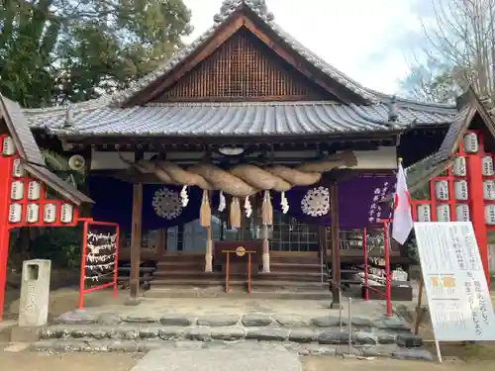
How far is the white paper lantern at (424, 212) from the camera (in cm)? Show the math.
Opposite edges: (423, 204), (423, 221)
True size: about 31.6 cm
Apparent size = 221 - 204 = 17 px
Focal length: about 390 px
Depth = focal length * true size / apparent size = 390 * 31.6 / 17 = 724.9 cm
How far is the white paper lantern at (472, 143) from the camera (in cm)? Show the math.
Opposite edges: (471, 131), (471, 153)
True size: about 39.2 cm
Apparent size = 153 - 131 = 22 px
Depth = focal length * true size / apparent size = 390 * 39.2 / 22 = 694.9 cm
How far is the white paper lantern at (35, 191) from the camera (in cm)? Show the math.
Opposite edges: (35, 180), (33, 200)
True size: about 38.6 cm
Apparent size = sqrt((35 - 33)^2 + (200 - 180)^2) = 20 px
Depth = focal length * true size / apparent size = 390 * 38.6 / 20 = 752.7 cm
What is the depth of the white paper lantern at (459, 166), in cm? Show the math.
Opposite edges: (459, 156), (459, 176)
True size: about 36.5 cm
Apparent size = 176 - 156 = 20 px
Depth = focal length * true size / apparent size = 390 * 36.5 / 20 = 711.8 cm
